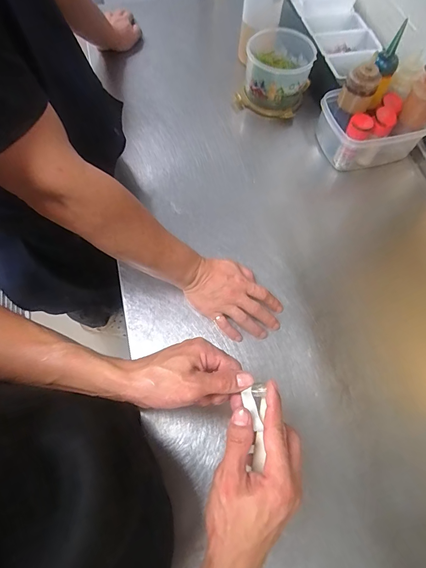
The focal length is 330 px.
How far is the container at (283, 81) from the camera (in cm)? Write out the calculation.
Endpoints: (280, 27), (280, 110)
Physical span ≈ 18.2 cm
Span in the image = 110 - 27 = 83 px
Distance = focal length × physical span / span in the image = 330 × 18.2 / 83 = 72.4 cm
